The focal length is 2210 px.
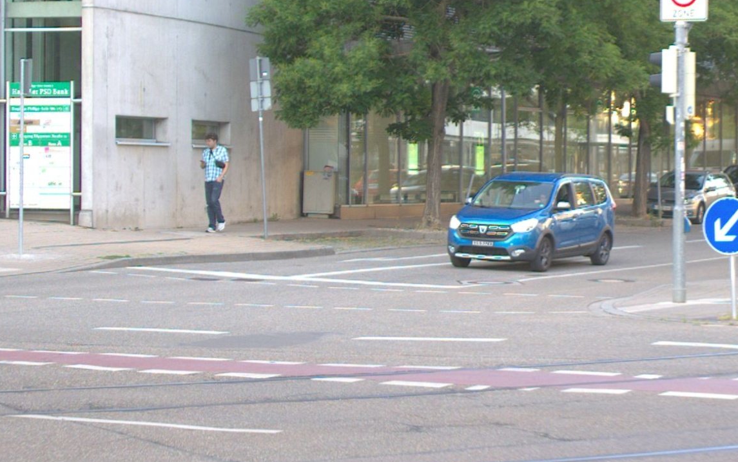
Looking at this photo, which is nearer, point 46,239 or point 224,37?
point 46,239

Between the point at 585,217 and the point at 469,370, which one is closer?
the point at 469,370

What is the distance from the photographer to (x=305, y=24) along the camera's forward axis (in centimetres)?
4441

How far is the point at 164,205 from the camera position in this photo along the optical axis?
43178 millimetres

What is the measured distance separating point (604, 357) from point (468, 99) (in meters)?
28.7

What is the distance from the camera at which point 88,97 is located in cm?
4183

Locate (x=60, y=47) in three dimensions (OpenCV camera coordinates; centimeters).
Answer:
(-624, -369, 4482)

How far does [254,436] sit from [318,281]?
72.6ft

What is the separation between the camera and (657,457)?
12.7 meters

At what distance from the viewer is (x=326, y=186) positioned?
53.0m

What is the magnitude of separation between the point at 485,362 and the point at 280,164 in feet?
96.7

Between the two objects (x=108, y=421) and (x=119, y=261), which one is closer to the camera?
(x=108, y=421)

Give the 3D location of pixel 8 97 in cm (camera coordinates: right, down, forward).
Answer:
(-686, -253, 4211)

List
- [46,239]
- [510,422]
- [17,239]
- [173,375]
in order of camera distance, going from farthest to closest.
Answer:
[17,239] > [46,239] > [173,375] > [510,422]

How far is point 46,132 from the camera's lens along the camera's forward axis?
36.4m

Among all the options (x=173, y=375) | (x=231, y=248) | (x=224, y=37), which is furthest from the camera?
(x=224, y=37)

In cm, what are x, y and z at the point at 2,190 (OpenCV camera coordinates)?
(-695, -77, 4207)

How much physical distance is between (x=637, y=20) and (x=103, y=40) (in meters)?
12.0

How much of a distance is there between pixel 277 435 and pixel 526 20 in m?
30.3

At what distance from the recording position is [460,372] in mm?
18837

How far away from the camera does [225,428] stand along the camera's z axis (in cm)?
1419

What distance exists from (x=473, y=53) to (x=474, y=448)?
31.4 m

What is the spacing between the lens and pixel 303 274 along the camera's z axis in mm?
37789
